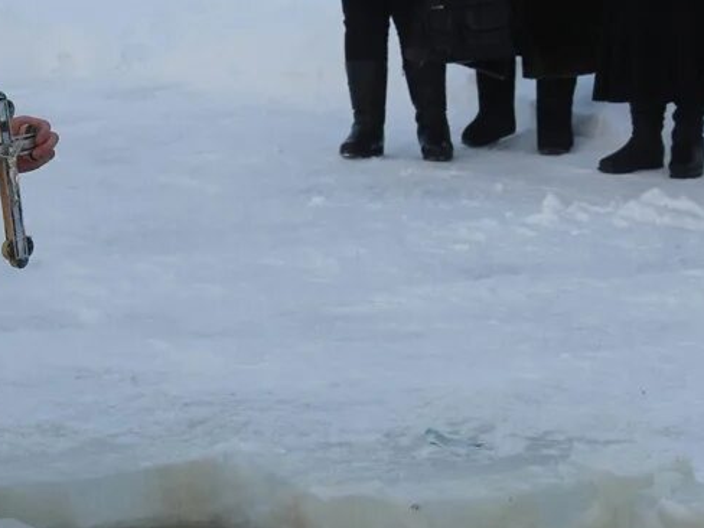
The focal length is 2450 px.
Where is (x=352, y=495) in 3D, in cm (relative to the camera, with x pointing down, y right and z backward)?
(40, 0, -423)

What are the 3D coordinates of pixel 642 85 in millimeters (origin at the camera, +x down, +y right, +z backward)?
(-572, 932, -7883)

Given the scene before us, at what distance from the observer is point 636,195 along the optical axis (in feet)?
24.5

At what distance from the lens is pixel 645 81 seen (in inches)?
310

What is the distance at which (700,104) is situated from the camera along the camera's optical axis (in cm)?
781

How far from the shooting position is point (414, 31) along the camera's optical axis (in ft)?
26.4

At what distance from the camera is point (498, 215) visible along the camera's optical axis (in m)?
7.20

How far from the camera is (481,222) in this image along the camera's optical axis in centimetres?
707

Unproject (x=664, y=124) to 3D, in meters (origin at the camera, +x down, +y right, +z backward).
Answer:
(-0.47, 1.06, -8.37)

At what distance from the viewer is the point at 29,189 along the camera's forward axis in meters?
7.76

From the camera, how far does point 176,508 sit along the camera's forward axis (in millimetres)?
4464

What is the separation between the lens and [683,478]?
14.3 feet
